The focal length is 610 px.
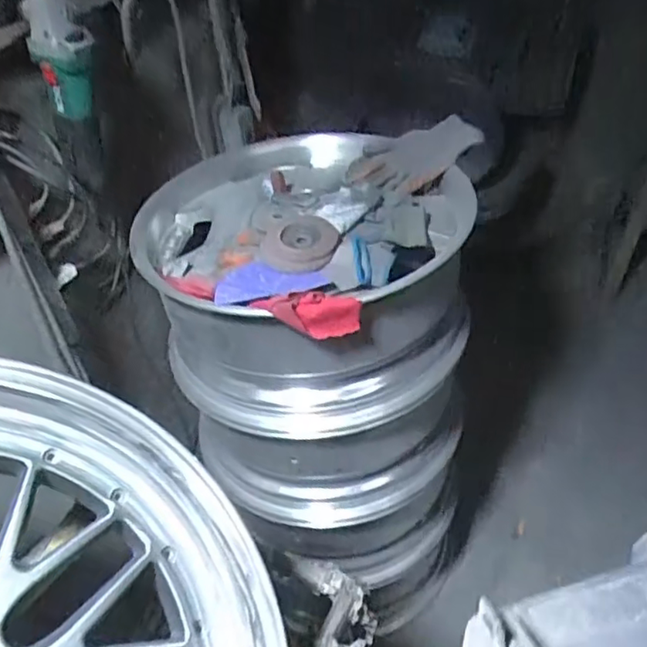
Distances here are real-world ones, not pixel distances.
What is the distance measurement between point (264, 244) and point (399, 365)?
0.814 feet

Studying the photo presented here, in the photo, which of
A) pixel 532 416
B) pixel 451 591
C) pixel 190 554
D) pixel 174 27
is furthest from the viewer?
pixel 532 416

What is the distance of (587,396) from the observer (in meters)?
1.706

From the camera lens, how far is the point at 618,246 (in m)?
1.606

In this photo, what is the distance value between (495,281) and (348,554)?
81.7 cm

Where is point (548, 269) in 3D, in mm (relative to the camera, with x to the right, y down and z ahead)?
(578, -138, 1575)

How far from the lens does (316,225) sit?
2.713 ft

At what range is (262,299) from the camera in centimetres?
73.2

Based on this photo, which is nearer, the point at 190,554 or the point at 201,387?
the point at 190,554

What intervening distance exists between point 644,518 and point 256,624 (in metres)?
1.535

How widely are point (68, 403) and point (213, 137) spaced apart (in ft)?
2.663

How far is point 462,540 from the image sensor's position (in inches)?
54.11

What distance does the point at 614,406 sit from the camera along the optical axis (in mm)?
1730

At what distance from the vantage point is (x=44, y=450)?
1.708ft

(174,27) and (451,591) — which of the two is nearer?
(174,27)

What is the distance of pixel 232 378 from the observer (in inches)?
33.43

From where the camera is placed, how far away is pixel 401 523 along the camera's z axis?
3.611ft

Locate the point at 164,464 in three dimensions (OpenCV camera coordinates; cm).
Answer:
(-13.5, 11.9, 51.8)

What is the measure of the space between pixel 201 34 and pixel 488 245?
87.5cm

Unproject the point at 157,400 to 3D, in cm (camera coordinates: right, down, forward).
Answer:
(-31.6, 14.6, 116.6)

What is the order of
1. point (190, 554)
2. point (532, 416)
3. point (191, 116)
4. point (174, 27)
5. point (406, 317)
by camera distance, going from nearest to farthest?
point (190, 554) → point (406, 317) → point (174, 27) → point (191, 116) → point (532, 416)

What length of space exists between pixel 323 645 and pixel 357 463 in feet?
1.358

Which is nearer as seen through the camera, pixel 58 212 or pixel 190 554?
pixel 190 554
